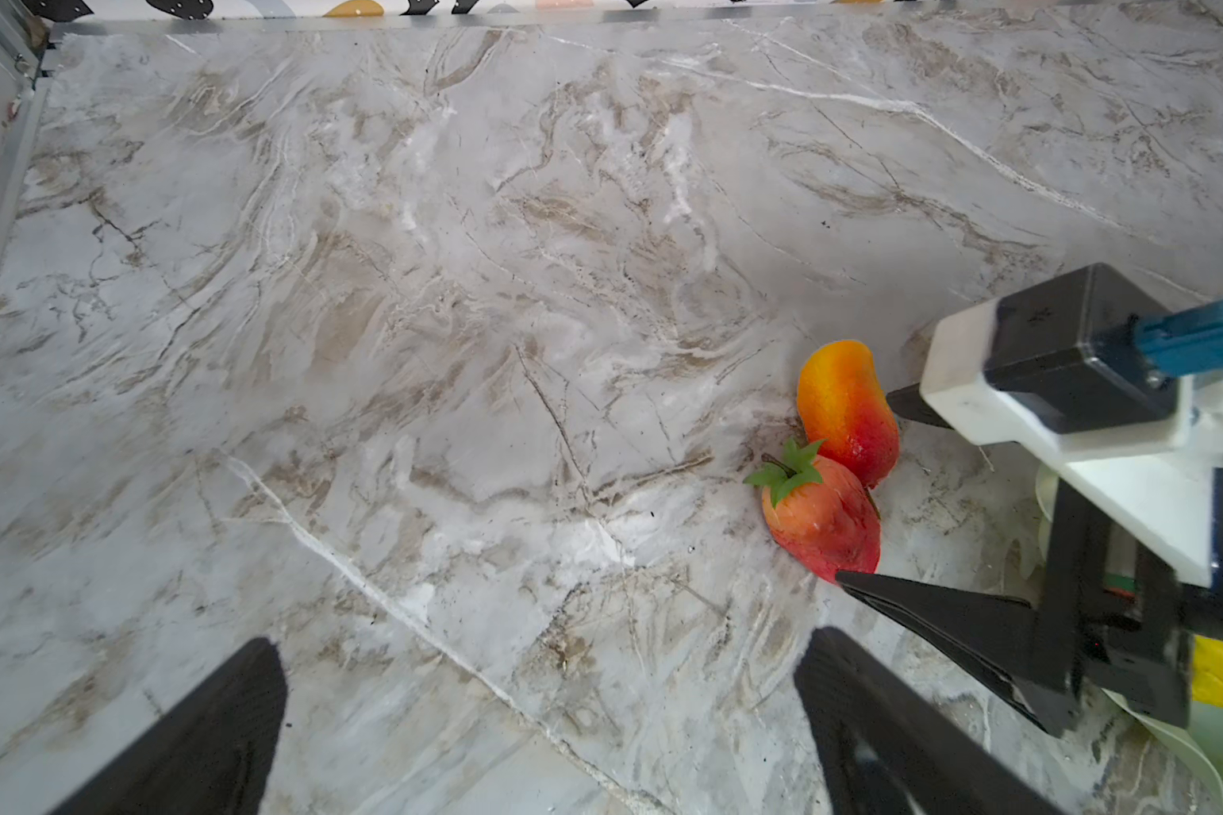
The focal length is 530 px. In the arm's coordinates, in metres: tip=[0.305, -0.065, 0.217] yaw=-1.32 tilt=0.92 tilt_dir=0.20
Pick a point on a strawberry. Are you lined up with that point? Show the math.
Strawberry: at (817, 505)
Where the gripper would land if lowered straight down: (509, 649)
Offset right in the picture ≈ 0.157 m
Offset up in the picture ≈ 0.061 m
Picture right, in the arm's axes = (cos(yaw), sin(yaw)) = (cos(-1.32), sin(-1.32)) = (0.248, -0.969)
Picture up, in the arm's axes = (-sin(yaw), cos(yaw)) = (0.969, 0.248)
Move = offset right * picture right + offset up * picture up = 0.157 * (0.248, -0.969) + 0.061 * (0.969, 0.248) = (0.098, -0.137) m
New position = tip + move = (0.305, -0.065) + (0.098, -0.137) = (0.403, -0.202) m
Length of the move = sqrt(0.098^2 + (-0.137)^2) = 0.168 m
Lined up (within 0.02 m)? 0.168 >= 0.02, so no
